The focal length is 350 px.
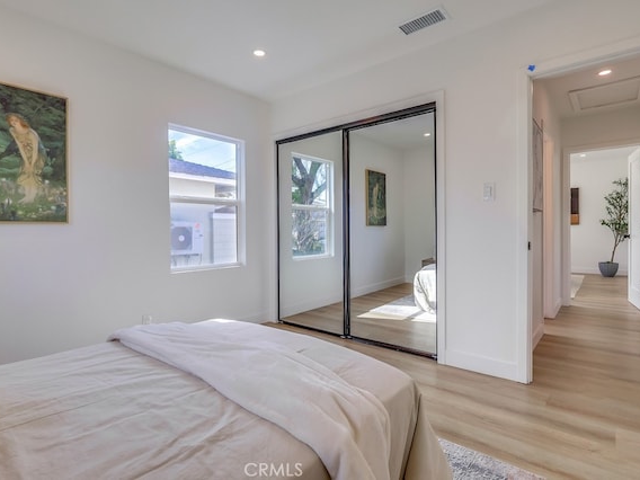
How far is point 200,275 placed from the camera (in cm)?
361

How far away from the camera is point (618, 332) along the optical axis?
376cm

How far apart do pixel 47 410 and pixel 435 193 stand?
2.87 m

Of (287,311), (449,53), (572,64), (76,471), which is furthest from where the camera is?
(287,311)

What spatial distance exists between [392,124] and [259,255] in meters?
2.09

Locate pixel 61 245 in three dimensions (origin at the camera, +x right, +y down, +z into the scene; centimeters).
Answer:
(-198, 4, 266)

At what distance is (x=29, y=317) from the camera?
8.25 feet

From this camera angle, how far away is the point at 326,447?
2.87 feet

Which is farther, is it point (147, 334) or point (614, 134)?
point (614, 134)

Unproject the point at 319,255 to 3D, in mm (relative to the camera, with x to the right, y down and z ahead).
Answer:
(-9, 183, 4274)

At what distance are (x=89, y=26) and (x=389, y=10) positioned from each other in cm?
225

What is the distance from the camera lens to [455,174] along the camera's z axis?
9.49 feet

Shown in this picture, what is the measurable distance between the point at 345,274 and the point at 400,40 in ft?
7.40

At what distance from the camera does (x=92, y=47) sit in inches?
111

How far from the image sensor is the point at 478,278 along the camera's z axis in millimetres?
2788

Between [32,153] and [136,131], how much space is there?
0.82m

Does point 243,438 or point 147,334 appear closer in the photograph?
point 243,438

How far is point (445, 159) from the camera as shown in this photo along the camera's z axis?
9.63 feet

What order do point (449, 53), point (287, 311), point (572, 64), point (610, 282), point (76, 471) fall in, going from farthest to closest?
point (610, 282) → point (287, 311) → point (449, 53) → point (572, 64) → point (76, 471)

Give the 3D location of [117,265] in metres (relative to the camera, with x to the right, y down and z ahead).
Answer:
(-1.73, 0.22, 2.99)

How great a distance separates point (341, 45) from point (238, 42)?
87 cm

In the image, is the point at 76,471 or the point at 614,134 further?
the point at 614,134

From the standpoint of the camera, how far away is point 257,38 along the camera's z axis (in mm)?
2884
